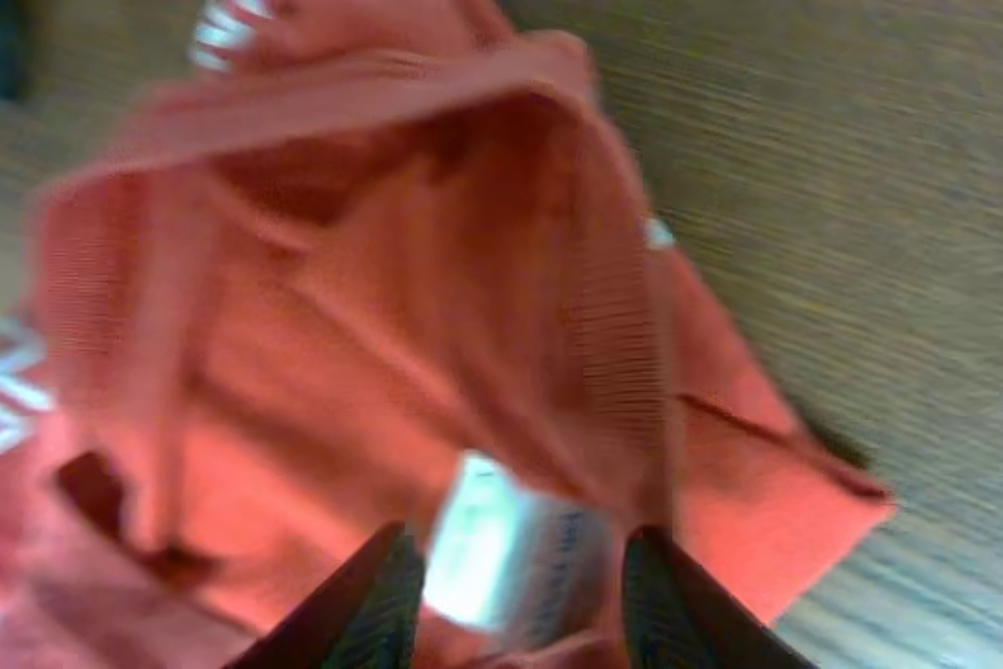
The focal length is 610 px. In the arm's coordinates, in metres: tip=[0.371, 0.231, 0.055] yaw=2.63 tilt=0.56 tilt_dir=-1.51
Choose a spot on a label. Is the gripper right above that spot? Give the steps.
Label: pixel (485, 539)
Where the gripper would land: (557, 516)
Offset right in the picture ~ -0.015 m
Offset up in the picture ~ -0.006 m
Picture right, in the arm's axes = (cos(yaw), sin(yaw)) = (cos(2.63), sin(2.63)) = (-0.872, 0.490)
Picture up, in the arm's axes = (-sin(yaw), cos(yaw)) = (-0.490, -0.872)
Move = offset right * picture right + offset up * picture up = -0.015 * (-0.872, 0.490) + (-0.006) * (-0.490, -0.872) = (0.016, -0.002) m
Target = tip + move = (0.371, 0.231) + (0.016, -0.002) = (0.387, 0.229) m
Length of the move = sqrt(0.016**2 + (-0.002)**2) = 0.016 m
Lined up (within 0.02 m)? 0.016 < 0.02, so yes
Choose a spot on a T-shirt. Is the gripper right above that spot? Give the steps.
T-shirt: pixel (340, 335)
Where the gripper would land: (557, 516)
Offset right in the picture ~ -0.047 m
Offset up in the picture ~ 0.035 m
Picture right, in the arm's axes = (cos(yaw), sin(yaw)) = (cos(2.63), sin(2.63)) = (-0.872, 0.490)
Picture up, in the arm's axes = (-sin(yaw), cos(yaw)) = (-0.490, -0.872)
Move = offset right * picture right + offset up * picture up = -0.047 * (-0.872, 0.490) + 0.035 * (-0.490, -0.872) = (0.024, -0.054) m
Target = tip + move = (0.371, 0.231) + (0.024, -0.054) = (0.395, 0.177) m
Length of the move = sqrt(0.024**2 + (-0.054)**2) = 0.059 m
Lined up (within 0.02 m)? 0.059 >= 0.02, so no
